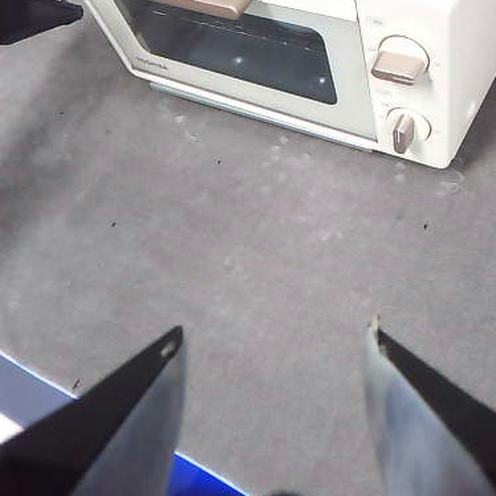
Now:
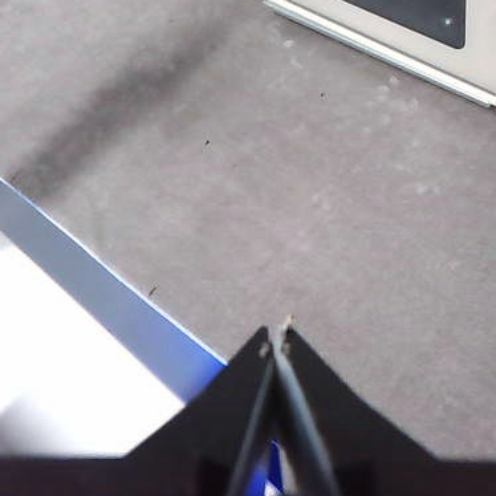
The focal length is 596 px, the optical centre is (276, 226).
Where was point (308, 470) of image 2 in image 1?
on the gripper
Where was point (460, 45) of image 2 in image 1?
[334, 101]
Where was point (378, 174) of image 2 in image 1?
[283, 229]
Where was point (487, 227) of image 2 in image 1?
[390, 262]
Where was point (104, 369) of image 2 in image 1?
hidden
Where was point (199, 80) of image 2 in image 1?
[98, 165]
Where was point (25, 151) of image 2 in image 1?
out of view
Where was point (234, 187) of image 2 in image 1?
[146, 264]
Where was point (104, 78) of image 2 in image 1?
[0, 178]
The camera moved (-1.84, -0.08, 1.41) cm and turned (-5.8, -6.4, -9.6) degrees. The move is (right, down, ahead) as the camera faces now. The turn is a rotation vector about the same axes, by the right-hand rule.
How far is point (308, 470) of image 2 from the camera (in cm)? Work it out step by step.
Match in image 1: it moves with the camera, so can't triangulate
Depth ≈ 9.1 cm
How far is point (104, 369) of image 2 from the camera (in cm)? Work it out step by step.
Match in image 1: hidden, so can't triangulate
Depth ≈ 50.6 cm
